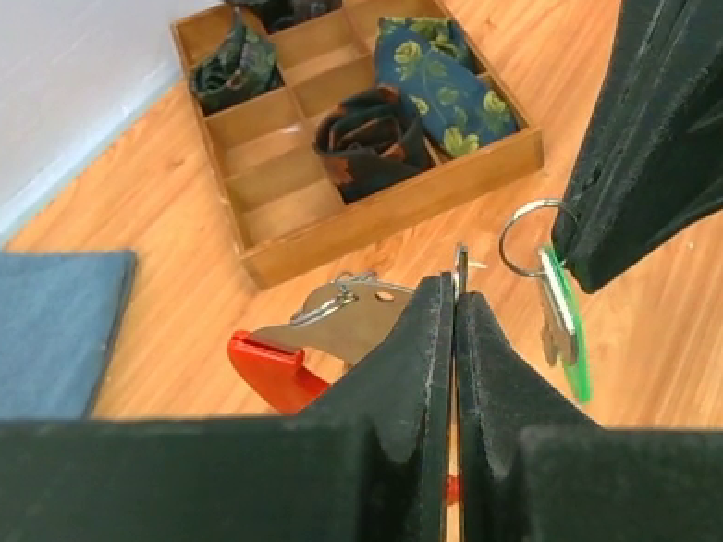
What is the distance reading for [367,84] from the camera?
0.69m

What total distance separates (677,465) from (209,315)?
1.942 feet

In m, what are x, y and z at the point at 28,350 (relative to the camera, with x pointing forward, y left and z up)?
(0.609, 0.258, -0.061)

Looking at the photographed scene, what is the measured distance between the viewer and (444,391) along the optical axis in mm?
92

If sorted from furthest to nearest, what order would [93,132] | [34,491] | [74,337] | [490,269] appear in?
[93,132] → [74,337] → [490,269] → [34,491]

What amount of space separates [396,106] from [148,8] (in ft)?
1.09

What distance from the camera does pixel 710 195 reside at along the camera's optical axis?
144 mm

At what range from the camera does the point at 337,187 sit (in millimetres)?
584

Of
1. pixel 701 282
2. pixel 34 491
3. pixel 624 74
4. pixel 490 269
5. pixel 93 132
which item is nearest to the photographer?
pixel 34 491

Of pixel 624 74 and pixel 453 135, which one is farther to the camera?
pixel 453 135

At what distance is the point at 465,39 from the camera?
2.118 feet

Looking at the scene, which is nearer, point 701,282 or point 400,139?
point 701,282

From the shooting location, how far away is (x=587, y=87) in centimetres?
64.5

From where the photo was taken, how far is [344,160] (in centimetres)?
55.7

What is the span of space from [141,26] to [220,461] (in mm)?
811

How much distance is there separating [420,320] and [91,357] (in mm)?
519

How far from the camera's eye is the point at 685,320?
49.7cm

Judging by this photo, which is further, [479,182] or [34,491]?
[479,182]

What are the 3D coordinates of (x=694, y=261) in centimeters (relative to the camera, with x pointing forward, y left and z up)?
(52.0, -25.2, 0.6)

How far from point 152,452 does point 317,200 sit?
2.004 ft

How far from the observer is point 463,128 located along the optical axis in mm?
614

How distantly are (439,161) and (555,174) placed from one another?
4.11 inches

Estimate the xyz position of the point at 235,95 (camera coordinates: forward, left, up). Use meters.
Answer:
(0.674, 0.114, 0.163)
